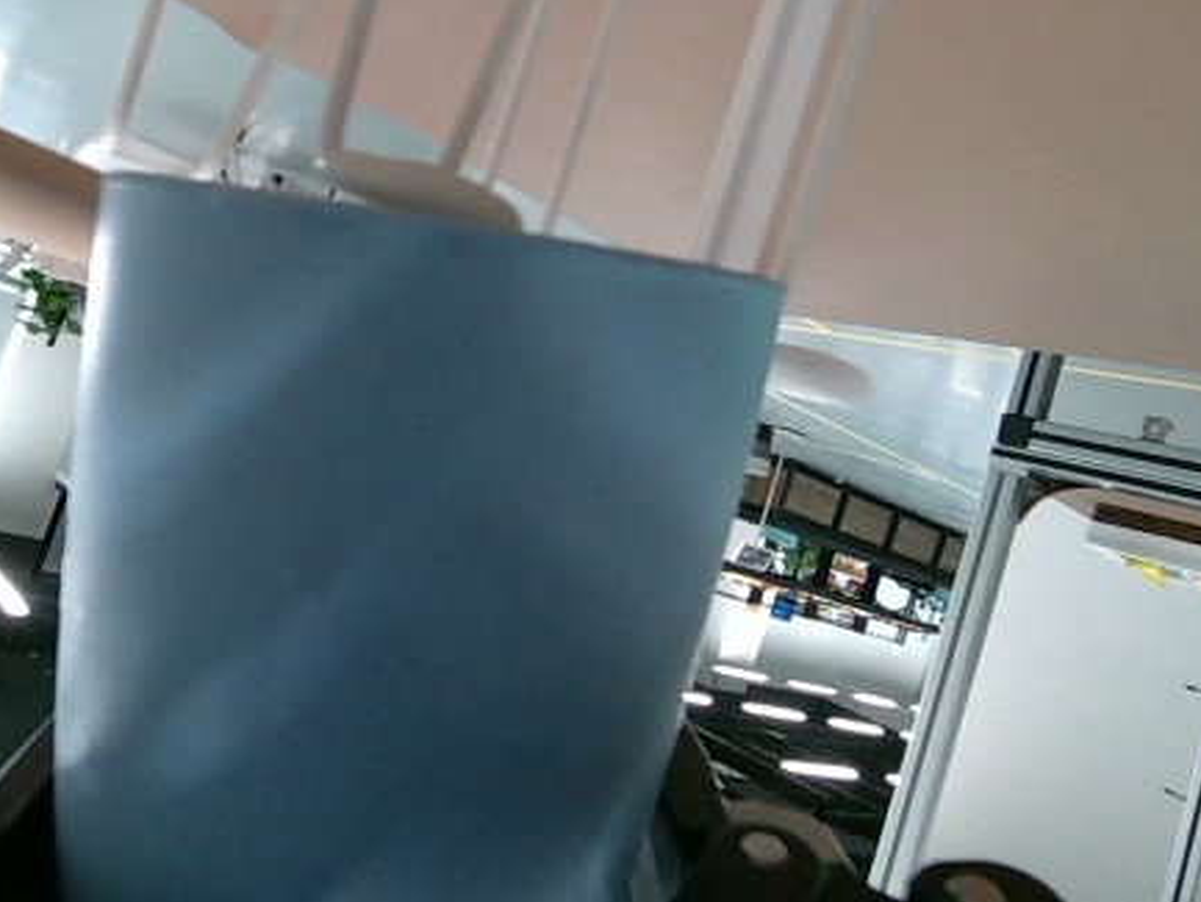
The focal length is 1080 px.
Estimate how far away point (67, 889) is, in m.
0.112
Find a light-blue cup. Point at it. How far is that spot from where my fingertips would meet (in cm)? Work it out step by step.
Where the fingertips would meet: at (373, 721), depth ≈ 16.4 cm
Light-blue cup: at (411, 467), depth ≈ 9.1 cm
Ahead = object depth - fingertip depth = 9.1 - 16.4 = -7.3 cm
Right of the fingertips ≈ 0.8 cm
Down from the fingertips ≈ -4.9 cm
Total distance = √(ahead² + right² + down²) = √((-7.3)² + 0.8² + (-4.9)²) = 8.8 cm
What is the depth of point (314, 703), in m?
0.095
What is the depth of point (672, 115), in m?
0.515
